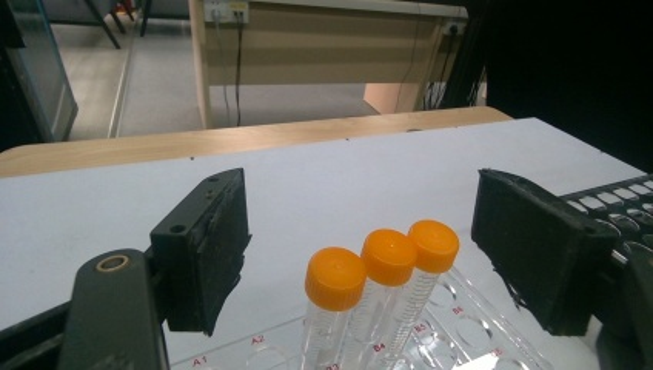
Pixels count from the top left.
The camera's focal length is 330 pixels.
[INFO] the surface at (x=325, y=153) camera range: 41 cm
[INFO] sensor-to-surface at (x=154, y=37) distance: 326 cm
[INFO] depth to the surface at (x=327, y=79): 163 cm
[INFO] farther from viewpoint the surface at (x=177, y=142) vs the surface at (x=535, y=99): the surface at (x=535, y=99)
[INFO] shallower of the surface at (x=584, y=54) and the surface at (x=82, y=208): the surface at (x=82, y=208)
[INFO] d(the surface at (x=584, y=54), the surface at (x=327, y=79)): 101 cm
